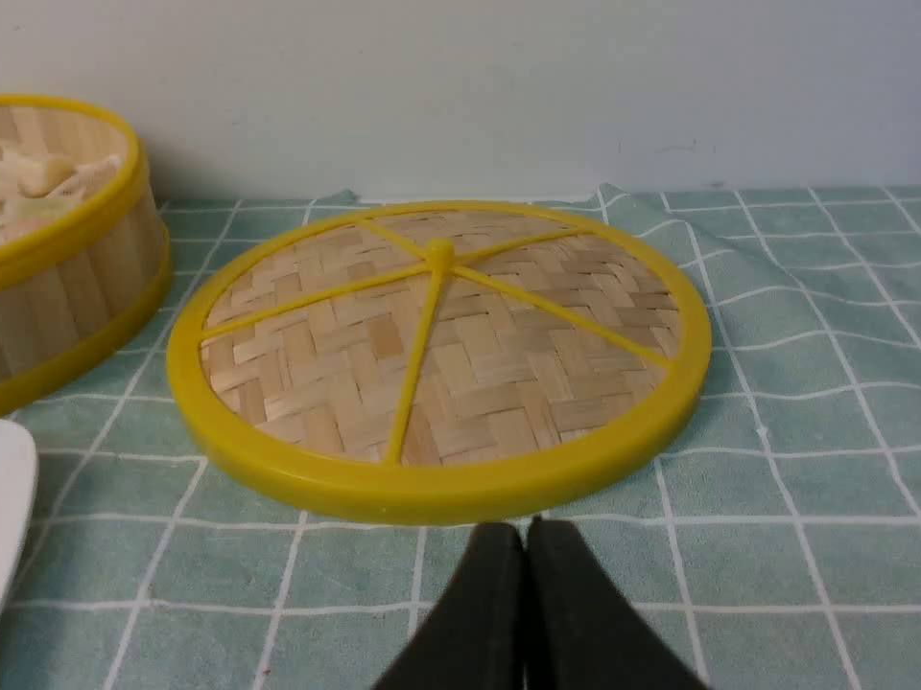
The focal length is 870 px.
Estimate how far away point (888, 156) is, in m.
0.572
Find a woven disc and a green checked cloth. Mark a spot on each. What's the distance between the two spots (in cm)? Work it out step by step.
Woven disc: at (424, 343), depth ≈ 38.3 cm
Green checked cloth: at (842, 544), depth ≈ 32.5 cm
Offset across the image ≈ 17.8 cm
Depth offset = 38.3 - 32.5 = 5.8 cm
Straight-line distance = √(offset across the image² + depth offset²) = √(17.8² + 5.8²) = 18.7 cm
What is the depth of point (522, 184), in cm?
58.3
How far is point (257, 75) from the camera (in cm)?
54.0
